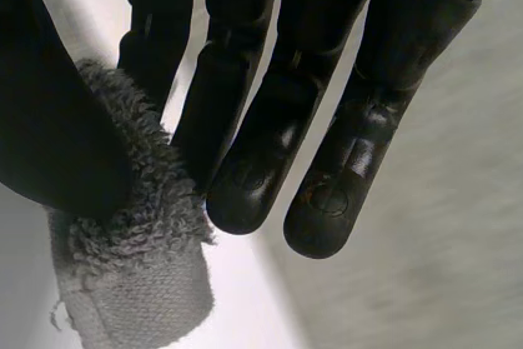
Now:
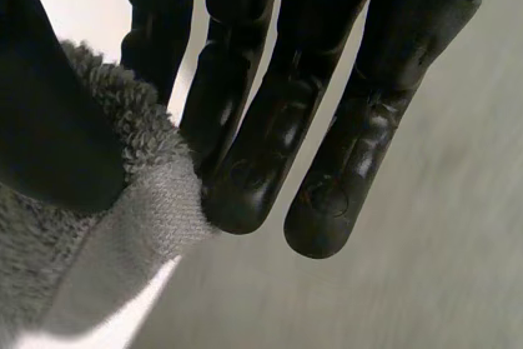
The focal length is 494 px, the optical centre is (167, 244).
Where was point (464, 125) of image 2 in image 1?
out of view
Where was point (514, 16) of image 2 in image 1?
out of view
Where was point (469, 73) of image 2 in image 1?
out of view
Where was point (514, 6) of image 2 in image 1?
out of view
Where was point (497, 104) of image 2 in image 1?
out of view
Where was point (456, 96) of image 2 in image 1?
out of view
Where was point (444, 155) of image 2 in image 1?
out of view
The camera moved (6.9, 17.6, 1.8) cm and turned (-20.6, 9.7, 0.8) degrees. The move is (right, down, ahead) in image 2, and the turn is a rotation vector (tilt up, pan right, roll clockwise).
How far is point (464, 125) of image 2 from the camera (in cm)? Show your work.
In image 1: out of view, so can't triangulate
Depth: about 57.1 cm
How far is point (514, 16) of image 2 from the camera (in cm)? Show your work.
In image 1: out of view, so can't triangulate
Depth: about 50.6 cm
